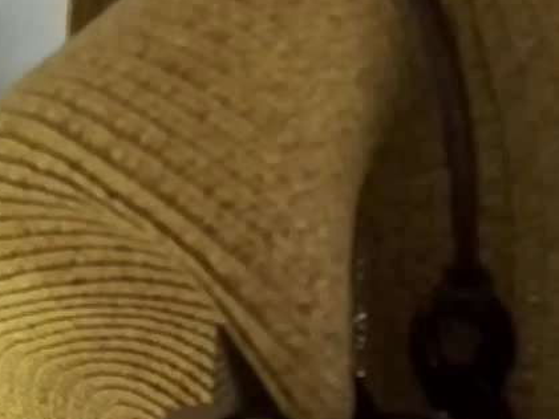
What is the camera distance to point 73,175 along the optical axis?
0.15m

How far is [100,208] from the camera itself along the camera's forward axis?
152 millimetres

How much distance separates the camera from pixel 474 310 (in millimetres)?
171

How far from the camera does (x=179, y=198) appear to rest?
0.15 metres

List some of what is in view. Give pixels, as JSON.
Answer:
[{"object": "tan woven straw hat", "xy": [154, 106]}, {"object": "dark cord", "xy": [460, 174]}]

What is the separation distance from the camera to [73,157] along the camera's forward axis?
0.500 ft

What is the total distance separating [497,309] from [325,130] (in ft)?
0.15

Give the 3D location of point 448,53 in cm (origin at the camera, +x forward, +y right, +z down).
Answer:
(16.7, 2.6, -2.5)

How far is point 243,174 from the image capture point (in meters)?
0.15

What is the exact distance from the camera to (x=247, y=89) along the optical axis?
152mm

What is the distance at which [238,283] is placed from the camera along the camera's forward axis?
0.14 meters

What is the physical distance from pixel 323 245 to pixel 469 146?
0.04 m

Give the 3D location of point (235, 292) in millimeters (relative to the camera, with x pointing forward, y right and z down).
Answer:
(143, -7, 12)
